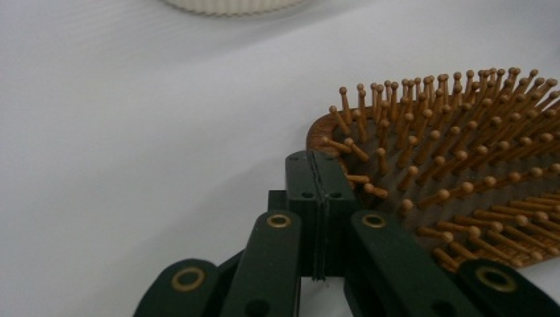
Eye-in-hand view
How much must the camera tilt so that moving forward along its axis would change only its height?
Around 36 deg
